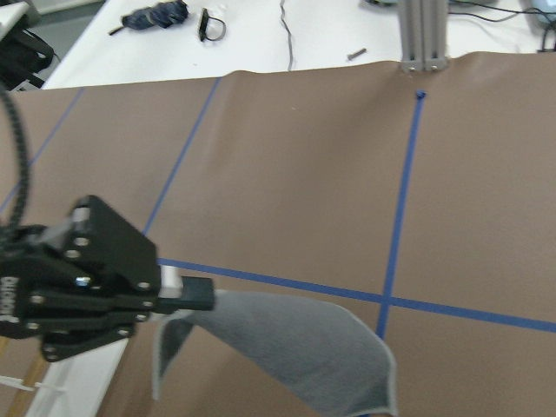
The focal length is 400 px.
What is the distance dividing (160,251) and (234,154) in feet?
0.666

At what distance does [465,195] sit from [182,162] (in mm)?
468

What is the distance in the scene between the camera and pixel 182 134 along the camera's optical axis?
0.764 metres

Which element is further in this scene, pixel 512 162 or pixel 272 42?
pixel 272 42

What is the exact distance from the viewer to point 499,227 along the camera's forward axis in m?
0.472

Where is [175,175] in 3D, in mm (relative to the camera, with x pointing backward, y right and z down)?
(-711, -182, -55)

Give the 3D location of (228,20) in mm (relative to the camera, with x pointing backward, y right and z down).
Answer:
(-1114, -139, -518)

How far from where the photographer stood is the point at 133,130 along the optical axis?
32.42 inches

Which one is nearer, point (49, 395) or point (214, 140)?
point (49, 395)

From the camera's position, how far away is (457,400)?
0.400 m

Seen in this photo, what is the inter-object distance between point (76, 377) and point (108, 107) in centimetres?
58.5

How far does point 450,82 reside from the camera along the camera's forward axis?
605mm

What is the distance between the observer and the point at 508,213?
1.563 feet

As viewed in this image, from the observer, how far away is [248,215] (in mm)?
610

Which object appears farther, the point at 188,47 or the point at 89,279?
the point at 188,47

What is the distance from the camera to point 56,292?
0.740 ft

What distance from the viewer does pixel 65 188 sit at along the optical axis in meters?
0.803

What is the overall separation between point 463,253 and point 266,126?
37.9cm

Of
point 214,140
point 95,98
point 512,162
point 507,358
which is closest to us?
point 507,358

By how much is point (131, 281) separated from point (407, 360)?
1.065 feet

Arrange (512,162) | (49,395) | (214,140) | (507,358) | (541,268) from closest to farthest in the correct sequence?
(507,358), (541,268), (512,162), (49,395), (214,140)

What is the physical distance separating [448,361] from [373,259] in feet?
0.466

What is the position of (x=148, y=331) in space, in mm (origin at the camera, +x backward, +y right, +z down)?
(-566, -184, 175)
